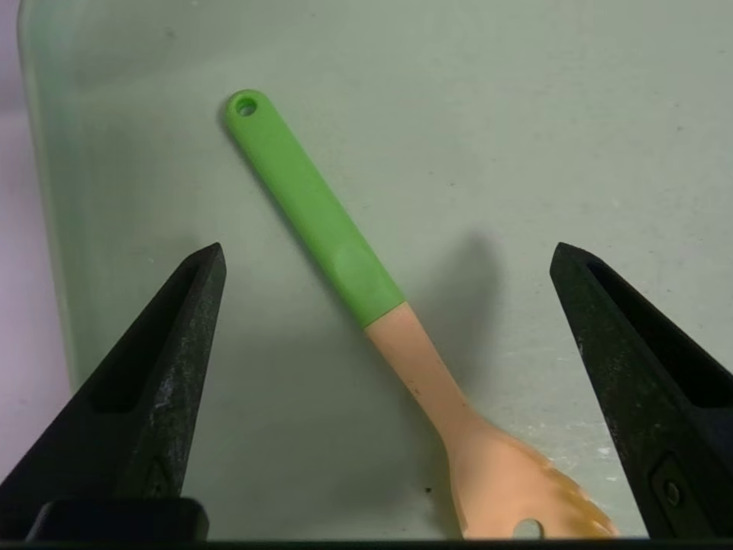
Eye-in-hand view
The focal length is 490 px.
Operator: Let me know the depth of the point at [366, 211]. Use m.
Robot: 0.153 m
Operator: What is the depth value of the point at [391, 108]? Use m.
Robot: 0.157 m
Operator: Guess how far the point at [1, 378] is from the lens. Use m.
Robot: 0.143 m
